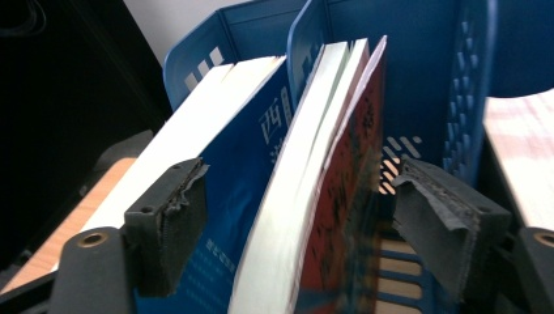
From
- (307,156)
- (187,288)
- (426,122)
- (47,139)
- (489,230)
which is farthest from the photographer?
(47,139)

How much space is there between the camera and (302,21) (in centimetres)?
15.3

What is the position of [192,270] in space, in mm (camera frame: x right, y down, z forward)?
(-41, 56, 141)

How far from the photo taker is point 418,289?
28.5 centimetres

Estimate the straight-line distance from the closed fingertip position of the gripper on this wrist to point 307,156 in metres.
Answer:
0.008

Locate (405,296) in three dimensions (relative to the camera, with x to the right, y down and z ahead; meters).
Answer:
(0.130, 0.140, 0.283)

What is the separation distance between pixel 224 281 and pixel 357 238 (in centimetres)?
8.4

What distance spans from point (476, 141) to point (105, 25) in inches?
62.04

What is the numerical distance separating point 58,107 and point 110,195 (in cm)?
154.9

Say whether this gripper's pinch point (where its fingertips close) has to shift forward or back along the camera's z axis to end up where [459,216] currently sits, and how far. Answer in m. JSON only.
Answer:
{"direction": "back", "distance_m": 0.043}

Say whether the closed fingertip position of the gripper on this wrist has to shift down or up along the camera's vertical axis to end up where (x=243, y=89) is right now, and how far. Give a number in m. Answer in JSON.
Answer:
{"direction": "up", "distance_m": 0.048}

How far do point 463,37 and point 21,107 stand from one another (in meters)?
1.604

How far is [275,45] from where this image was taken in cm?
22.6

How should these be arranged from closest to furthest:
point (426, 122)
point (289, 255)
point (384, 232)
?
1. point (289, 255)
2. point (426, 122)
3. point (384, 232)

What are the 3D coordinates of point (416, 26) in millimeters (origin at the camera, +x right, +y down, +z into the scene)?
(93, -86, 187)

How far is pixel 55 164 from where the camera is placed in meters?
1.394

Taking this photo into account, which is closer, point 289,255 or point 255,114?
point 289,255

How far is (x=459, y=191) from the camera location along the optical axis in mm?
72

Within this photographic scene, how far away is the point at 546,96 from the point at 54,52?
64.77 inches

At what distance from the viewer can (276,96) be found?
0.618 ft

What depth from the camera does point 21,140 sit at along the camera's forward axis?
123.9 centimetres

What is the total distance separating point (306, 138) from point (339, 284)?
0.074 metres

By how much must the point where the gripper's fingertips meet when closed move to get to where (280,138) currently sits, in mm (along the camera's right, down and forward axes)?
(-6, -20, 96)

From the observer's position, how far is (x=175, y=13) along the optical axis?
4.539 ft

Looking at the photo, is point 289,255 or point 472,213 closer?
point 472,213

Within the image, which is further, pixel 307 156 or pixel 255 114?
pixel 255 114

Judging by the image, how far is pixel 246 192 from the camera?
0.592 feet
